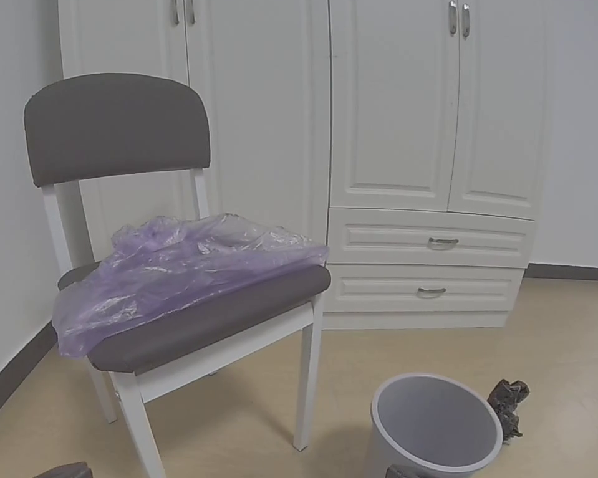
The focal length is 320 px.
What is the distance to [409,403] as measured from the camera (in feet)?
1.905

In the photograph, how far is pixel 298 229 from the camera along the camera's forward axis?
103.8 centimetres

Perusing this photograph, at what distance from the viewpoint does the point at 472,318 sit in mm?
1196

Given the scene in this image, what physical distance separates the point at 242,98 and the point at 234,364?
2.601 feet

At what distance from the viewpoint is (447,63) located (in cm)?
93.3

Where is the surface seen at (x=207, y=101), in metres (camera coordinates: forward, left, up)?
(0.897, 0.248, 0.404)

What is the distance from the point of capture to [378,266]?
109.5 cm

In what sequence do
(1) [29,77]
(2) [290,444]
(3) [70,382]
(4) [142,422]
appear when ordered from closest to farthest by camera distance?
(4) [142,422] → (2) [290,444] → (3) [70,382] → (1) [29,77]

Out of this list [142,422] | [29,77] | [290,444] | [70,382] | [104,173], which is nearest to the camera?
[142,422]

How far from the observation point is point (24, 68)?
2.756 feet

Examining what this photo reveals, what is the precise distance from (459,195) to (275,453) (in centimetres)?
95.3

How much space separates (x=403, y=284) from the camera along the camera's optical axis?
3.689 ft

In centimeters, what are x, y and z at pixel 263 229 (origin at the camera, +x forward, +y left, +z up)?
(56.9, 6.1, 1.8)

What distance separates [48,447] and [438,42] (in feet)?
5.081

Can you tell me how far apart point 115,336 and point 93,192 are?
811 mm

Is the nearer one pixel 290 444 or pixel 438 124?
pixel 290 444

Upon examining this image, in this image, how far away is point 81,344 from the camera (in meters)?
0.277

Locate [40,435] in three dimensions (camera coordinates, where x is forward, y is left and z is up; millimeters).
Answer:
(550, 655, -481)

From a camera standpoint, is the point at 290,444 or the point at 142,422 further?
the point at 290,444

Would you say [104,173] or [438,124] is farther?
[438,124]

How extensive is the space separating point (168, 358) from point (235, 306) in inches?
4.33

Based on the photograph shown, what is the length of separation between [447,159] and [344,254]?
44.8 cm

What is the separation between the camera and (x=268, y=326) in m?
0.461
